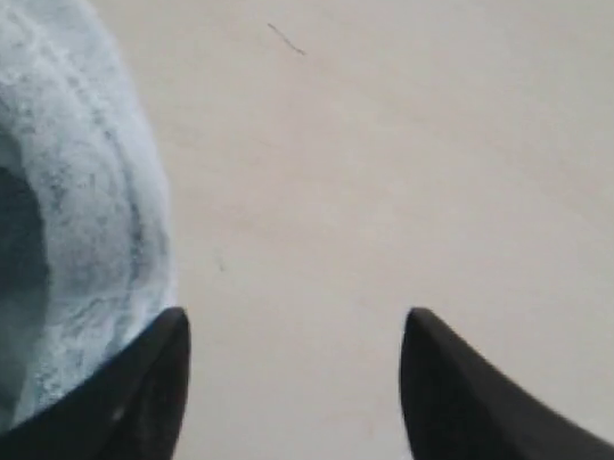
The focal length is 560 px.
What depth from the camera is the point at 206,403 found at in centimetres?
24.9

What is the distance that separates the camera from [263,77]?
0.27m

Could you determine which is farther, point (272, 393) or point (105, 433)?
point (272, 393)

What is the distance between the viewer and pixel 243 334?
0.26 metres

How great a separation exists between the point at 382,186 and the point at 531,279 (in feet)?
0.29

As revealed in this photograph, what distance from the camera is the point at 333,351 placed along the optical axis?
0.26 m

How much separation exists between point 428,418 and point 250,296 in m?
0.16

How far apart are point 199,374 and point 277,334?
0.04 meters

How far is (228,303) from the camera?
0.836 ft

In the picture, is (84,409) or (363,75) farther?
(363,75)

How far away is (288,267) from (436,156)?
0.10 meters

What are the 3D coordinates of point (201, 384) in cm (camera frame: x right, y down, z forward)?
(-4.6, 6.7, 24.9)

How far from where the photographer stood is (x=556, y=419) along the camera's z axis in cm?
7.9

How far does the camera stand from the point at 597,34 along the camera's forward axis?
0.31 m

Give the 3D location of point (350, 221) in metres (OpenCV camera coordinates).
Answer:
(0.021, -0.004, 0.271)

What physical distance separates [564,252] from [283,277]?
0.15 metres

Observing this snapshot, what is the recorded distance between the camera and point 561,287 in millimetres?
292

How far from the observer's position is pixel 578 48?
0.31 meters

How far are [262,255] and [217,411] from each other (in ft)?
0.23

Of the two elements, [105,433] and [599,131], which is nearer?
[105,433]

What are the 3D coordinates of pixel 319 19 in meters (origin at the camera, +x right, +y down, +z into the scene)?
(0.006, -0.106, 0.279)
